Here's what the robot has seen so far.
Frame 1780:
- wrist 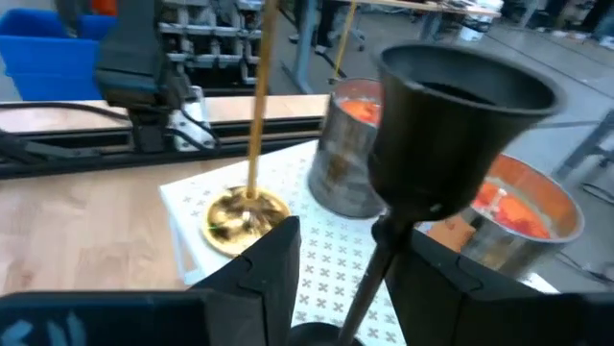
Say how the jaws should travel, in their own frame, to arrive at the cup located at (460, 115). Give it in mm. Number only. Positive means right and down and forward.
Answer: [+18, -46, -39]
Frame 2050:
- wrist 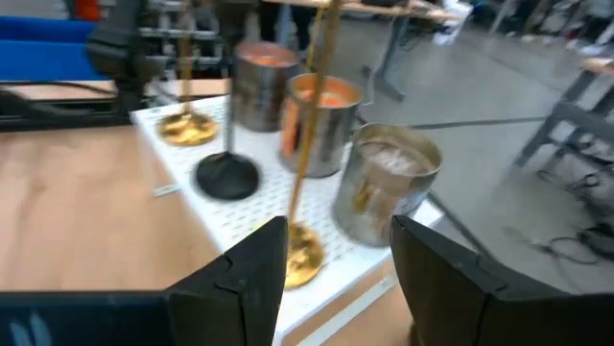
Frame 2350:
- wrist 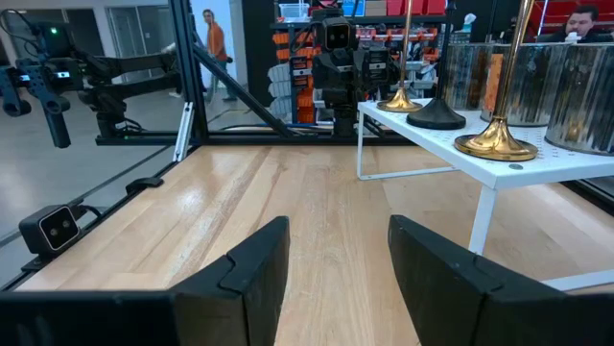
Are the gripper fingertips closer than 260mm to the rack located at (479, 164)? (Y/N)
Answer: Y
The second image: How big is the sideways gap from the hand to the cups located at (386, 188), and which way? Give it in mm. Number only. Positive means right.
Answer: +50
